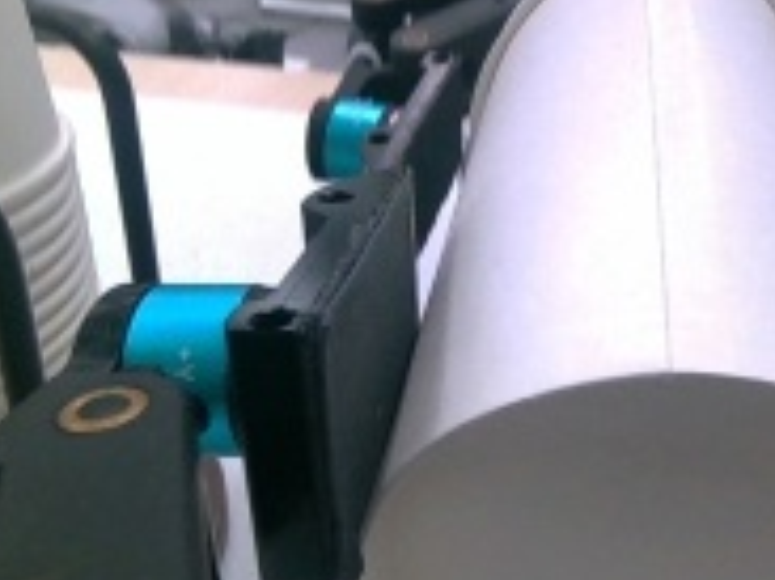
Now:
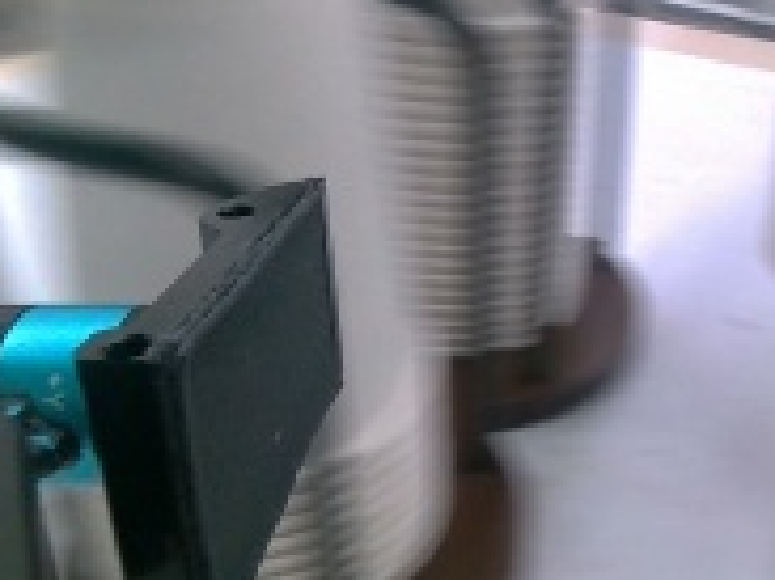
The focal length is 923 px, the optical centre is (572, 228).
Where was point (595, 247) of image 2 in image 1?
hidden
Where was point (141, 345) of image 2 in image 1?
on the gripper
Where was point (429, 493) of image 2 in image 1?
out of view
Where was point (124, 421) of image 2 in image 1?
on the gripper
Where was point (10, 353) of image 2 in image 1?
on the gripper
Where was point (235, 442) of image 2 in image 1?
on the gripper
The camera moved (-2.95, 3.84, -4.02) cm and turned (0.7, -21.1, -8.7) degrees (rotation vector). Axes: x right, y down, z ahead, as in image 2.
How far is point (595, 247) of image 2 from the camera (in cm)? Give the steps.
Same point in image 1: hidden, so can't triangulate
Depth ≈ 32.6 cm
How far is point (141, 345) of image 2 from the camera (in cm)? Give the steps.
Same point in image 1: it moves with the camera, so can't triangulate
Depth ≈ 7.2 cm
